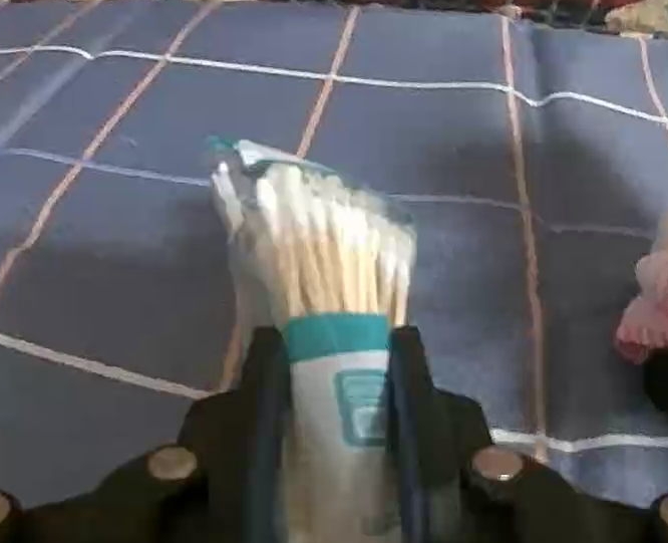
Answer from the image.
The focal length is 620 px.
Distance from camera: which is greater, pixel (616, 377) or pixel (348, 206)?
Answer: Pixel (616, 377).
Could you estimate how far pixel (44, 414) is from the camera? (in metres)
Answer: Roughly 0.160 m.
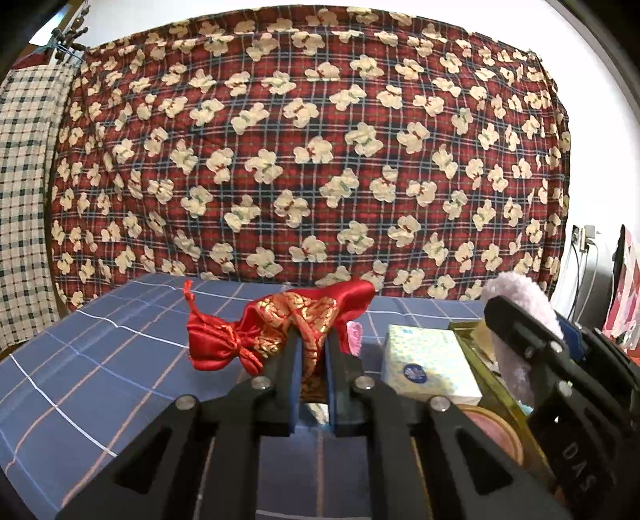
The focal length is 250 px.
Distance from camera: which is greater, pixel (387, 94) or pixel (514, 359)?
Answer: Pixel (387, 94).
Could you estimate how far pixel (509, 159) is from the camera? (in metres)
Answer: Roughly 0.440 m.
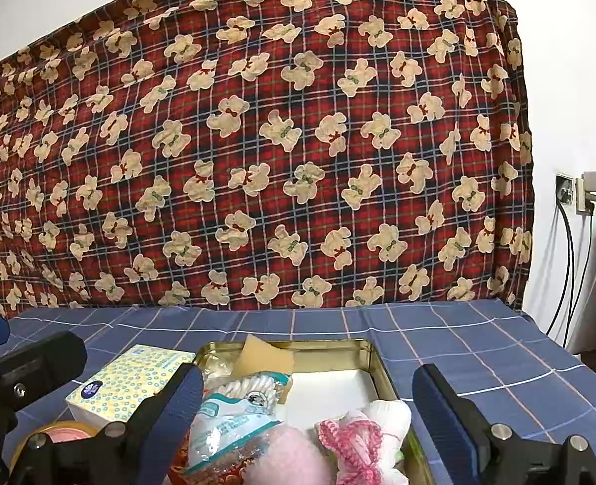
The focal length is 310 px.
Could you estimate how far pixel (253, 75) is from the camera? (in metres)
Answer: Roughly 0.476 m.
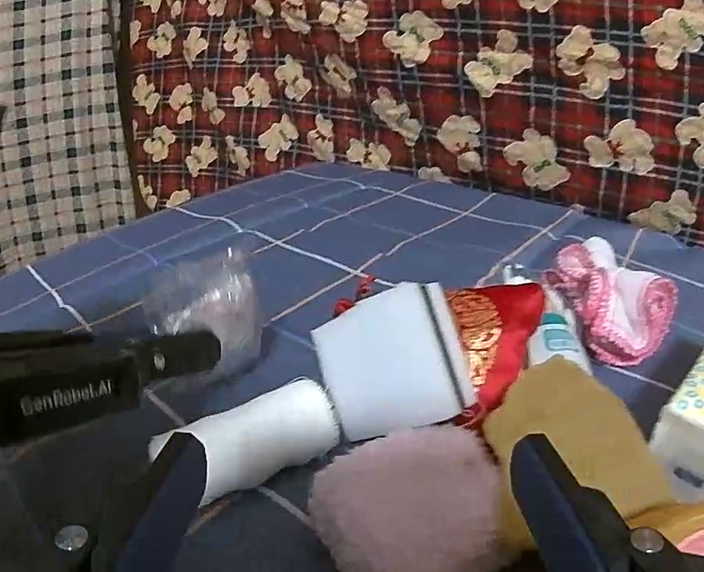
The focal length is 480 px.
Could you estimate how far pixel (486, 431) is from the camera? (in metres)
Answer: Roughly 0.166 m.
